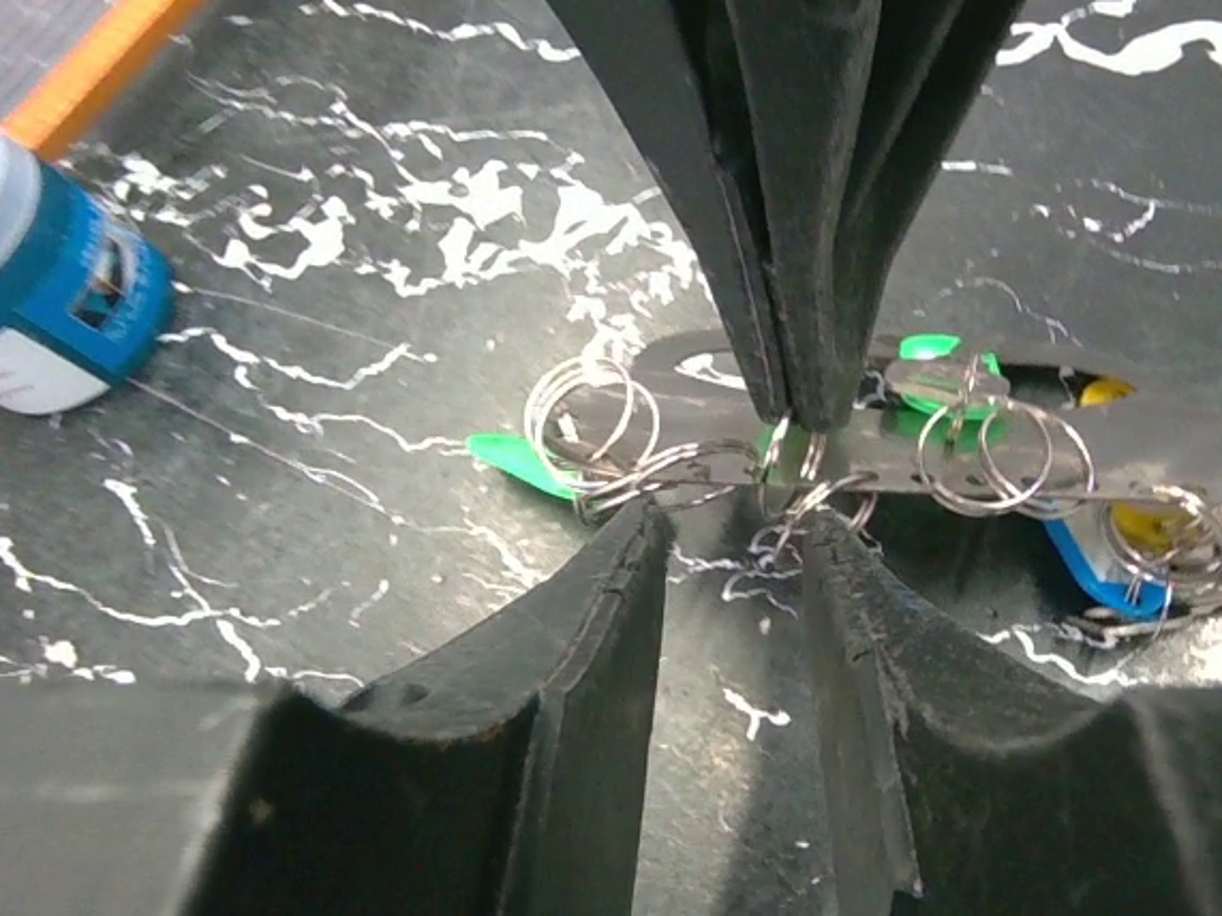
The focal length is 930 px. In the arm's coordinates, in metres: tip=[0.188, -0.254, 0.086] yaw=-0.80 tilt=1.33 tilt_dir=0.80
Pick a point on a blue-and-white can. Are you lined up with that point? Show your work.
Blue-and-white can: pixel (9, 279)
Where the gripper would land, going straight down: (779, 623)
Error right in the picture ~ -0.191 m
Error up in the picture ~ 0.083 m
Picture right, in the arm's axes = (cos(yaw), sin(yaw)) = (cos(-0.80), sin(-0.80)) = (0.697, -0.717)
Picture up, in the arm's axes = (-sin(yaw), cos(yaw)) = (0.717, 0.697)
Move = error right * picture right + error up * picture up = -0.191 * (0.697, -0.717) + 0.083 * (0.717, 0.697) = (-0.074, 0.195) m
Goal = tip + move = (0.188, -0.254) + (-0.074, 0.195) = (0.114, -0.059) m
Distance to move = sqrt((-0.074)**2 + 0.195**2) = 0.209 m
Lined up (within 0.02 m)? 0.209 >= 0.02, so no
